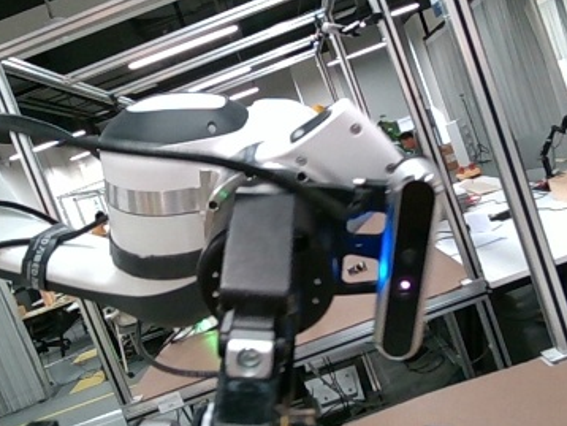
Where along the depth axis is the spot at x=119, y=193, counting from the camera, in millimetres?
It's 386 mm away.
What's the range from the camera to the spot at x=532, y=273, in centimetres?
The spot at x=532, y=273 sits about 120.3 cm away.
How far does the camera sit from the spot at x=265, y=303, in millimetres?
Around 288 mm.
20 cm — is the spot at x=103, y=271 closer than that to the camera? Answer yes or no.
No
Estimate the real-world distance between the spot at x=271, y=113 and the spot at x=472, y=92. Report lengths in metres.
approx 0.885 m
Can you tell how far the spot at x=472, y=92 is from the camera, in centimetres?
Around 115.9 cm.
